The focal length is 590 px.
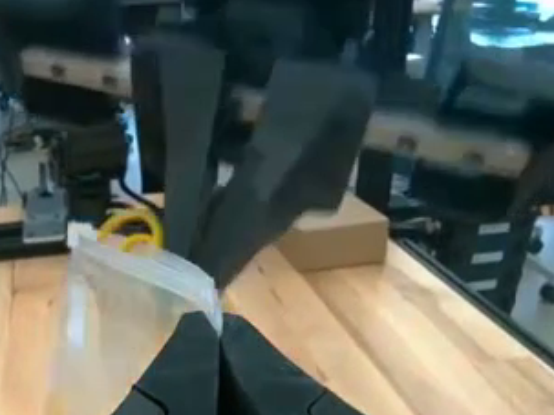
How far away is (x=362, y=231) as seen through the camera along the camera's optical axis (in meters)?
0.683

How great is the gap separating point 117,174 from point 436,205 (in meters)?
0.515

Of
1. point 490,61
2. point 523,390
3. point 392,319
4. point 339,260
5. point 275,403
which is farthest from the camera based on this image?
point 339,260

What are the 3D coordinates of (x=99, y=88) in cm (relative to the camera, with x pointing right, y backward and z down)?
(-6.3, -20.7, -4.3)

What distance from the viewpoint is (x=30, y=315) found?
0.553m

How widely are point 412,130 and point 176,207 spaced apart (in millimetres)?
82

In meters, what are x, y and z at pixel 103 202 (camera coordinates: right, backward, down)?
(-0.210, -0.693, -0.007)

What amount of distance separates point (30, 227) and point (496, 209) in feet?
2.003

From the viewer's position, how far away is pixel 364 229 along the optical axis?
2.241 ft

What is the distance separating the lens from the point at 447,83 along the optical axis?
0.652ft

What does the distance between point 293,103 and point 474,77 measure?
53 mm

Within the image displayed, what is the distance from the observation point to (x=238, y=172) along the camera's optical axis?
16.9cm

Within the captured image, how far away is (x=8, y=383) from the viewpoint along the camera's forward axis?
0.453 meters

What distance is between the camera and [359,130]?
0.185m

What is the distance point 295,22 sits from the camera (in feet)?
0.636

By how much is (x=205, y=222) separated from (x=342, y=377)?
0.368 m

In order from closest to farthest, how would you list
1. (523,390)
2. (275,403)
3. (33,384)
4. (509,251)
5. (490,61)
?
(275,403) → (490,61) → (33,384) → (523,390) → (509,251)

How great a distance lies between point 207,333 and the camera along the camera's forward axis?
0.310 feet

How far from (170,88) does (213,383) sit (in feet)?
0.389

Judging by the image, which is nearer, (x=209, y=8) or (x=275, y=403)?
(x=275, y=403)

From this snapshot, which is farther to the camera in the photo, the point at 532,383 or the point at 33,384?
the point at 532,383

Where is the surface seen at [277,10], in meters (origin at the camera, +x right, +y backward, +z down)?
(-0.001, -0.193, -0.062)

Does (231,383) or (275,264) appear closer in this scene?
(231,383)
